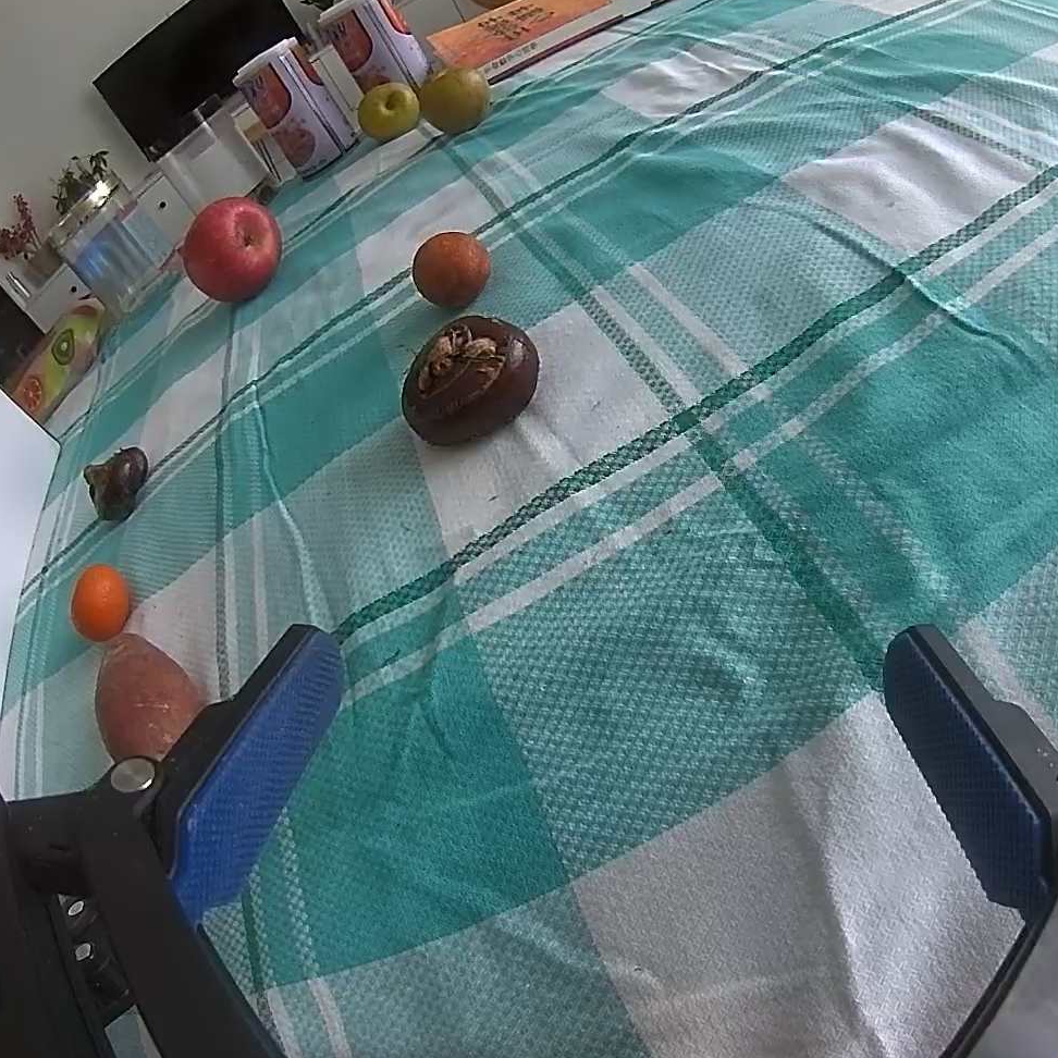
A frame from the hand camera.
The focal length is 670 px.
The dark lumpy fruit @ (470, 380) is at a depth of 0.207m.
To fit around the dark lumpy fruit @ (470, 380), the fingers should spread 0.049m.
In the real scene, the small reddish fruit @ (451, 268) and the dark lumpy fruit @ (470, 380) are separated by 0.079m, point to point.
